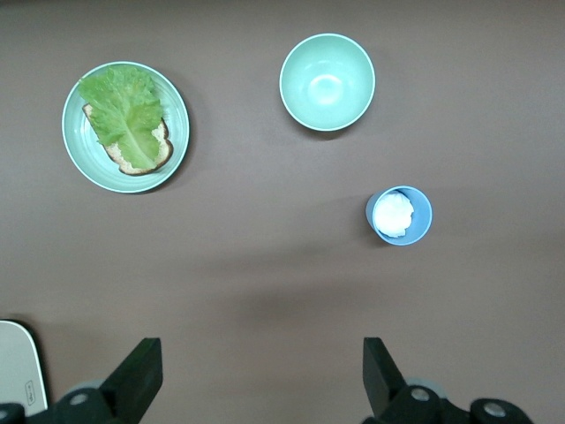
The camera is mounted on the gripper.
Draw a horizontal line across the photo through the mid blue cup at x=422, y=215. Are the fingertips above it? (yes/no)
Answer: No.
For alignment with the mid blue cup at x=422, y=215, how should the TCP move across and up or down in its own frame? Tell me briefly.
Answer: It's 20.2 centimetres right and 3.4 centimetres up.
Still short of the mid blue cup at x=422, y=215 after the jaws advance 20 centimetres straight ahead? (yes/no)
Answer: Yes.
